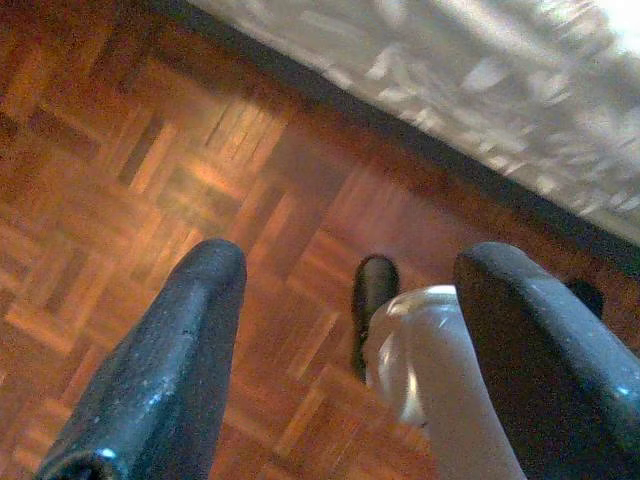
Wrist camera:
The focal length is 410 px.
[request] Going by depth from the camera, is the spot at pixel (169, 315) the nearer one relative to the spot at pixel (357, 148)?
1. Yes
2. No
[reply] 1
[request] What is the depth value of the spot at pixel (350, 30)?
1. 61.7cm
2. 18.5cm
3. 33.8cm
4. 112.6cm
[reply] 3
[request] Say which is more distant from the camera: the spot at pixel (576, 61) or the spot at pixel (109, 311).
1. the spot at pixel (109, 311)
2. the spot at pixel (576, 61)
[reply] 1
